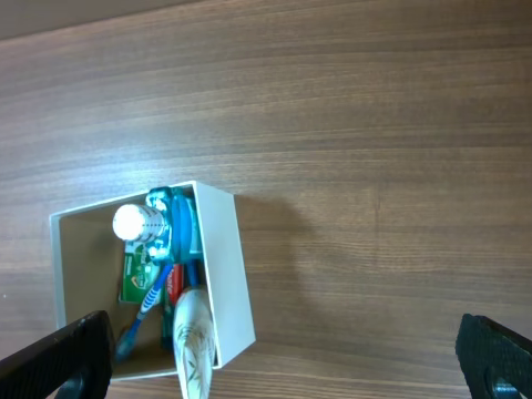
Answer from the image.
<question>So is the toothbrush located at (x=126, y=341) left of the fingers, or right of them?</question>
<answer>left</answer>
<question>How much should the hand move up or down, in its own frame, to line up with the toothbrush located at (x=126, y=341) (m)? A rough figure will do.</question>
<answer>0.28 down</answer>
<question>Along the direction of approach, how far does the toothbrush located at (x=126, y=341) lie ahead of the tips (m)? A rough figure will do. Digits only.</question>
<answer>0.26</answer>
